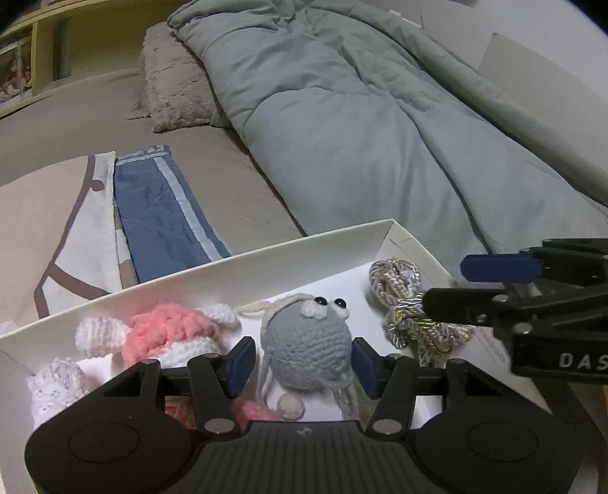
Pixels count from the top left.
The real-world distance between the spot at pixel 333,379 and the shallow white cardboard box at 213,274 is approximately 9 centimeters.
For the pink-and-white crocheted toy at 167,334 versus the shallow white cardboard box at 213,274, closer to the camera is the pink-and-white crocheted toy.
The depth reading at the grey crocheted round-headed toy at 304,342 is 12 centimeters.
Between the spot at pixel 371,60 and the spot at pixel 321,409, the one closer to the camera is the spot at pixel 321,409.
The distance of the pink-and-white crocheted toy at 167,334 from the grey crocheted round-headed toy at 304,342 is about 7 centimeters.
